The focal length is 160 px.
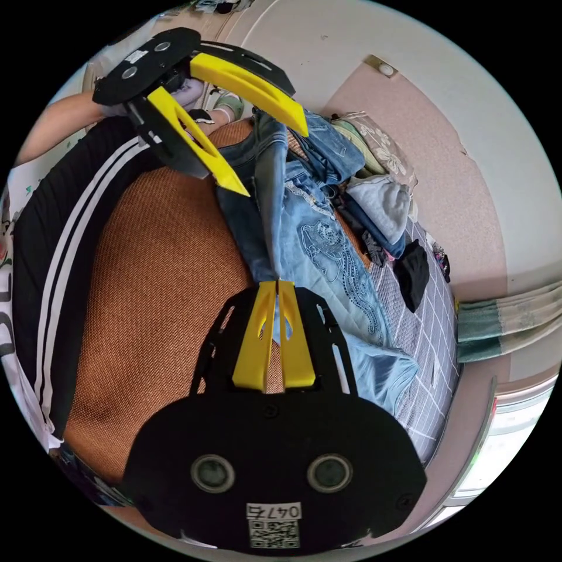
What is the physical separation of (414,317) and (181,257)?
895 millimetres

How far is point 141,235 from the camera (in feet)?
0.810

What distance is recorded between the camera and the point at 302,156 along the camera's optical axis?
16.97 inches

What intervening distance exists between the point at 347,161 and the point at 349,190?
0.602 ft

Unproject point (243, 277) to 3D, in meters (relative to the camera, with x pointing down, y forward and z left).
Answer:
(-0.015, 0.322, 0.077)

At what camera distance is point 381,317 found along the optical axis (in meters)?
0.475

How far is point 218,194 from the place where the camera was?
320 millimetres

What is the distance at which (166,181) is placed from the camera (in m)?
0.280

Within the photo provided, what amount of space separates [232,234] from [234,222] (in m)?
0.025

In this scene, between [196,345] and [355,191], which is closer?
[196,345]

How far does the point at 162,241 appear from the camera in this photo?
0.869ft

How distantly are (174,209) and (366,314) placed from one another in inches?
22.44

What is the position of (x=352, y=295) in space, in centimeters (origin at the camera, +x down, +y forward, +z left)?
(3.0, 43.8, -19.8)

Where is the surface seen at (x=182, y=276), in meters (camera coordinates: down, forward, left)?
(-0.017, 0.274, 0.188)

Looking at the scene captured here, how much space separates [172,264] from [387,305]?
648mm

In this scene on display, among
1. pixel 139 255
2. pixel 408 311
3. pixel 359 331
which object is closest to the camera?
pixel 139 255

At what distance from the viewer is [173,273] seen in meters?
0.267

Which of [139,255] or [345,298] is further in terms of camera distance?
[345,298]

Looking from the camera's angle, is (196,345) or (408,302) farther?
(408,302)

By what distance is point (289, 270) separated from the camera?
1.235 ft

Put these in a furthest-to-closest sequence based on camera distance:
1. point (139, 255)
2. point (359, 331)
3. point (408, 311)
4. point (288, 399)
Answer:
point (408, 311) > point (359, 331) > point (139, 255) > point (288, 399)

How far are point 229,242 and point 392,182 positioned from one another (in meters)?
0.694

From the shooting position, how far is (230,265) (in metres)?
0.315
